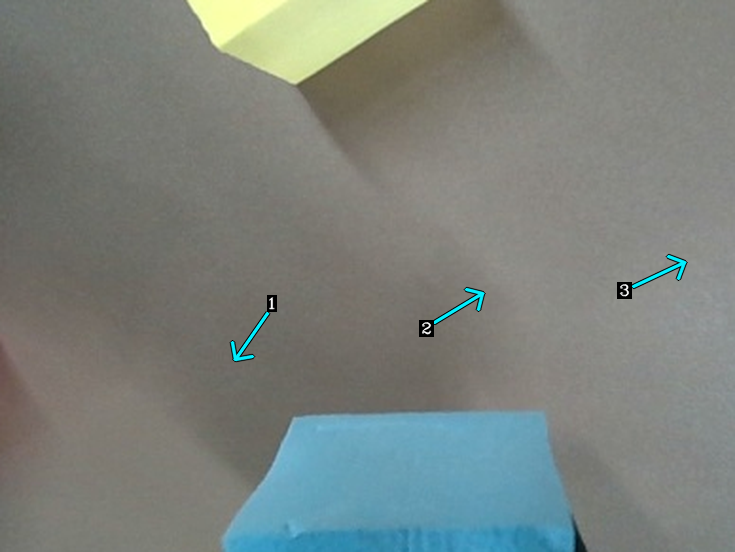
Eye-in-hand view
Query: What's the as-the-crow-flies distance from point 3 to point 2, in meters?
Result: 0.059
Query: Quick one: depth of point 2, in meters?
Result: 0.213
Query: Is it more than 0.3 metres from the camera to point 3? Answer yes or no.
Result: No
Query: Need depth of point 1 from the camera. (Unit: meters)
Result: 0.231
